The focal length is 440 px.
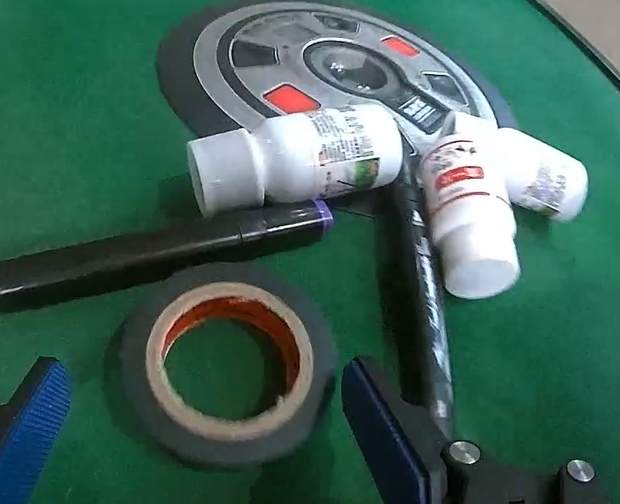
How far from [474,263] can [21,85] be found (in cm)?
23.1

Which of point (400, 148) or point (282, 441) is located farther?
point (400, 148)

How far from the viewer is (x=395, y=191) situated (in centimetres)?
17.7

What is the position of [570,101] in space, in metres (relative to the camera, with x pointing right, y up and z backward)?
(0.243, 0.129, -0.334)

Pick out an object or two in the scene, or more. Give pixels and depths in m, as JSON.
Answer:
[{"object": "green table", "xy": [54, 76], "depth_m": 0.196}, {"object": "black tape roll", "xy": [219, 363], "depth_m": 0.133}]

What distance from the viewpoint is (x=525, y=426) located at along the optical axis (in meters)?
0.15

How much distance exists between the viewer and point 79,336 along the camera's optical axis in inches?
4.90

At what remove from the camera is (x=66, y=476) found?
9.9 cm

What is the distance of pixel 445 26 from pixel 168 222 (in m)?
0.32

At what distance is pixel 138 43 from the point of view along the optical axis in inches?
8.97

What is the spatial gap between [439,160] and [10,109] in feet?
0.66

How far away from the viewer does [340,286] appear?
0.529 feet

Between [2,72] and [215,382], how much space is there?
0.687 feet

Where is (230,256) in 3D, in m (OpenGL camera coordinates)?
(-0.027, -0.002, -0.149)

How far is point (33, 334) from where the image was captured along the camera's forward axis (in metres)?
0.12

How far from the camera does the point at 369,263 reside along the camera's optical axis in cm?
17.0

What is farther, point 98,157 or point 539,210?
point 539,210
